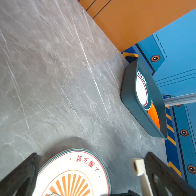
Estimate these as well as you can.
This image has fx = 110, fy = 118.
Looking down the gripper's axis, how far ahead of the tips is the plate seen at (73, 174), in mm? 69 mm
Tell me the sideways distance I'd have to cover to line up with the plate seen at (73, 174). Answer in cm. 3.6 cm left
